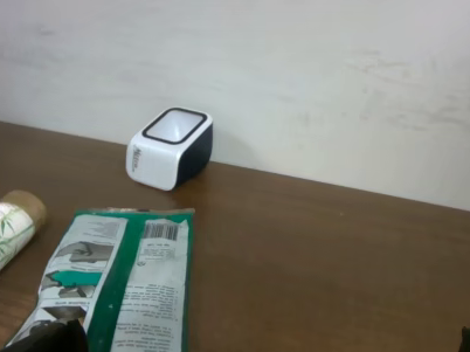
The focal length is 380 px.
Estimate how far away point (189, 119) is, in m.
0.57
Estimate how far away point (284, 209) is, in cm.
53.2
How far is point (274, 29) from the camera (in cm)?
53.8
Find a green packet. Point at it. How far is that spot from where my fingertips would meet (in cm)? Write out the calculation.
Where the fingertips would meet: at (261, 348), depth ~ 9.5 cm
Green packet: at (116, 278), depth ~ 33.8 cm
Ahead = object depth - fingertip depth = 33.8 - 9.5 = 24.3 cm
Right of the fingertips ~ -13.0 cm
Down from the fingertips ~ 2.8 cm
Straight-line distance = sqrt(ahead**2 + right**2 + down**2) = sqrt(24.3**2 + (-13.0)**2 + 2.8**2) = 27.7 cm
